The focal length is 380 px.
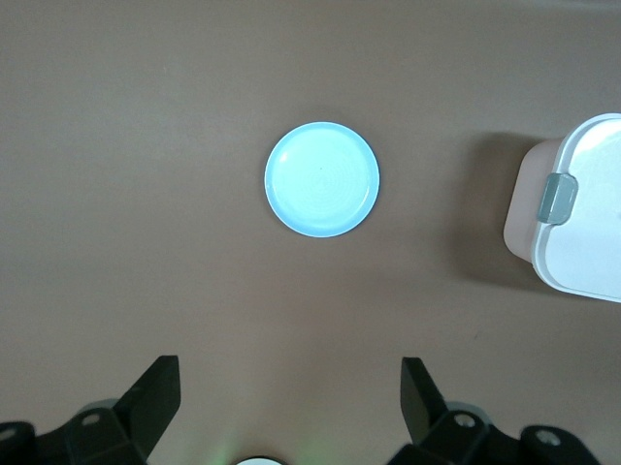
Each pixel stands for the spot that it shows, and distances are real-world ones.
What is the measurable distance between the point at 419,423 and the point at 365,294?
1.773 feet

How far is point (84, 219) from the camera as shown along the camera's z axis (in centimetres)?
63.3

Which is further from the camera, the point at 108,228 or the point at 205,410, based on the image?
the point at 205,410

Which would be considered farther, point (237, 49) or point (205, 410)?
point (205, 410)

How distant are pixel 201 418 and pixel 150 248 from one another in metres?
0.33

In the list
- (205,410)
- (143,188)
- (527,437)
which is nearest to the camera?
(527,437)

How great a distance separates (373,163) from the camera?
23.96 inches

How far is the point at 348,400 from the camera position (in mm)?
694

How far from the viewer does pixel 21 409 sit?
0.69 metres

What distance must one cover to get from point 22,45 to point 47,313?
444 mm

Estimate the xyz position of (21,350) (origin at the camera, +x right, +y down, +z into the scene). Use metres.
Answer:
(-0.525, 0.205, 0.671)

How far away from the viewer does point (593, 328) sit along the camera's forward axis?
675 millimetres

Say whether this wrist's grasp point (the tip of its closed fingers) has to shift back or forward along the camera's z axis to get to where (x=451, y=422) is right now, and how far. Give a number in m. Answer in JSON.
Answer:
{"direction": "back", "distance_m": 0.060}

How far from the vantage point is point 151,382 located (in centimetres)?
12.6

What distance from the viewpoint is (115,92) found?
0.60 meters

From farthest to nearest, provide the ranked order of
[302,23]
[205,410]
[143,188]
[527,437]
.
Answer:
[205,410] > [143,188] > [302,23] > [527,437]

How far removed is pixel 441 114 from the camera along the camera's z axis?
611 millimetres

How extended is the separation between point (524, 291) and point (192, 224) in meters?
0.59

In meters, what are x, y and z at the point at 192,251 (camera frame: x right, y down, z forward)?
(-0.207, 0.025, 0.645)

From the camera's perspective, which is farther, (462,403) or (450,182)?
(462,403)

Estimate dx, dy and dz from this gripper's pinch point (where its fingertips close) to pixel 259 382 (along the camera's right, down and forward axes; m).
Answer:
(-0.088, 0.204, 0.522)

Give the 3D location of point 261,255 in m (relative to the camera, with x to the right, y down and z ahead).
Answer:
(-0.089, 0.032, 0.647)

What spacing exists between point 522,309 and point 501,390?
16.1 cm

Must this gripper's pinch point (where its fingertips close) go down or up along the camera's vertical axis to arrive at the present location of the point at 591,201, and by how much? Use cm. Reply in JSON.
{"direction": "up", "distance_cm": 10.8}

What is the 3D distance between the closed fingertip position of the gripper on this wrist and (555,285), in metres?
0.48

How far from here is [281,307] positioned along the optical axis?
2.174ft

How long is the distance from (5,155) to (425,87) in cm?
69.7
